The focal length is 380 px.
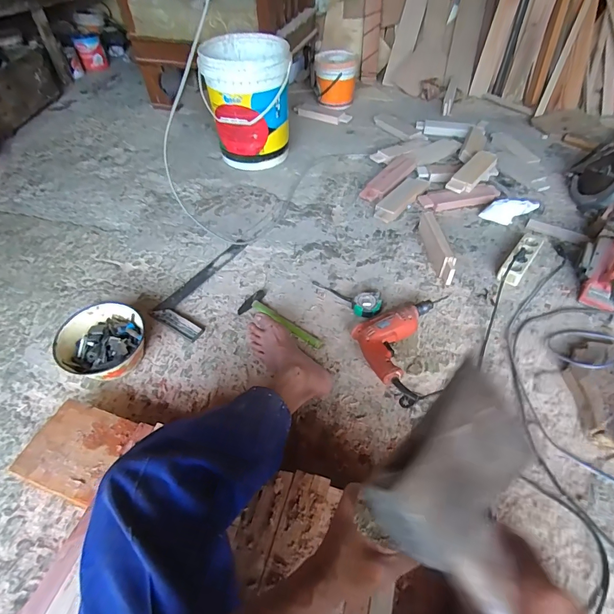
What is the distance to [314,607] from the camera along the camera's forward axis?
0.33 meters

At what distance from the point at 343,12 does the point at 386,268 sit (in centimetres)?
171.1

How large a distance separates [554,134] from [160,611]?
1925 millimetres

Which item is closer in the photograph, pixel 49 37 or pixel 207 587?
pixel 207 587

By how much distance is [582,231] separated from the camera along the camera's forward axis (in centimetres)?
112.2

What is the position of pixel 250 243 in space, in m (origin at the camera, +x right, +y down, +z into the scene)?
(-0.174, -0.194, 1.147)

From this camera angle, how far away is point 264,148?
54.71 inches

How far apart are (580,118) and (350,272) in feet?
4.38

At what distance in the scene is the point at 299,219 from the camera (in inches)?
47.88

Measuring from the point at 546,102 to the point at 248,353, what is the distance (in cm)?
169.9

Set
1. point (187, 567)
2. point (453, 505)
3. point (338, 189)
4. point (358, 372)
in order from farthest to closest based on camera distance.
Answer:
1. point (338, 189)
2. point (358, 372)
3. point (187, 567)
4. point (453, 505)

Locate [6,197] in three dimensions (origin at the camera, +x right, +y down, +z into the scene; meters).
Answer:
(-1.061, -0.386, 1.328)

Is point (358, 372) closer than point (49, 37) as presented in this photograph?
Yes

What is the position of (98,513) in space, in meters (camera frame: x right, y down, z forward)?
(-0.228, 0.225, 0.410)

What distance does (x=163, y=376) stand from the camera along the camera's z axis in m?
0.86

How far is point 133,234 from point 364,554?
1142mm

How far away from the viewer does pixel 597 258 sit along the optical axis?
0.95m

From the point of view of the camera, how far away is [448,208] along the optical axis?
1229mm

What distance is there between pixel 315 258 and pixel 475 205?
580mm

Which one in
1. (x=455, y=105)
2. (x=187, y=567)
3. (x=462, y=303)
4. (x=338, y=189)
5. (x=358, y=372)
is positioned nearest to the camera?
(x=187, y=567)

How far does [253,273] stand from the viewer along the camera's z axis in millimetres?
1062

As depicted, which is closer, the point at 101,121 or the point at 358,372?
the point at 358,372

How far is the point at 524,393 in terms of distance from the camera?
2.651ft
